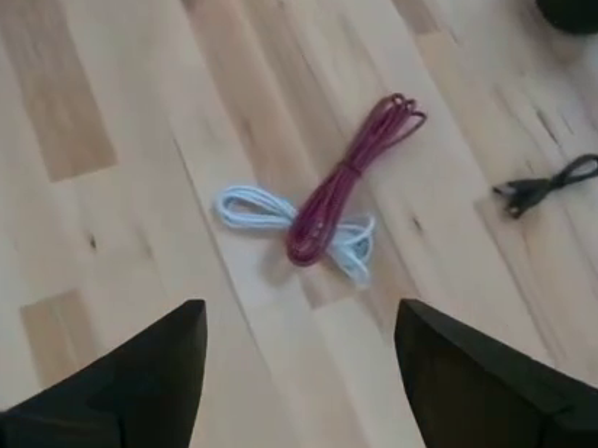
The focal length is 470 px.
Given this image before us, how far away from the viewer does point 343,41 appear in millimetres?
396

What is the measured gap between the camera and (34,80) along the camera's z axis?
323mm

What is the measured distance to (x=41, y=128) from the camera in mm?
316

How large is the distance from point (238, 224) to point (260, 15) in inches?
7.13

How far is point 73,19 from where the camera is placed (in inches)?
13.53

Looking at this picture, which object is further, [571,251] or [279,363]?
[571,251]

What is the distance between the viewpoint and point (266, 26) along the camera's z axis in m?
0.383

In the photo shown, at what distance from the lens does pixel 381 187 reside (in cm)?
36.6

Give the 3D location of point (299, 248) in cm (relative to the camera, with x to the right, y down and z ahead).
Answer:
(0.0, 1.6, 29.2)

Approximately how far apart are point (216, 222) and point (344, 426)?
0.163 meters

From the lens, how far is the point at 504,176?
39.6 cm

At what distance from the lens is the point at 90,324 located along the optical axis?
11.37 inches

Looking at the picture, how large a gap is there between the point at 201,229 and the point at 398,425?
190mm

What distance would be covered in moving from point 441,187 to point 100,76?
27.3cm

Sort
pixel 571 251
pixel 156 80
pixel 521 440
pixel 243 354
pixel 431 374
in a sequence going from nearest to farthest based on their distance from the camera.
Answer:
pixel 521 440 < pixel 431 374 < pixel 243 354 < pixel 156 80 < pixel 571 251

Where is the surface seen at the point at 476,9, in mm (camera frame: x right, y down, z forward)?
(158, -193, 440)

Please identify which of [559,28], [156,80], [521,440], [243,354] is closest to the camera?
[521,440]

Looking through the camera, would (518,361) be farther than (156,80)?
No

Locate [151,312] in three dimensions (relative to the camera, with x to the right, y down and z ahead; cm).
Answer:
(-9.8, 5.9, 30.0)

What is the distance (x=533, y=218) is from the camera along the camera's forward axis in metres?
0.391

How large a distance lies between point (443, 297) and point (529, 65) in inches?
9.13

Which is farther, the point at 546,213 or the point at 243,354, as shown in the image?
the point at 546,213

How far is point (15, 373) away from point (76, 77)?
209 millimetres
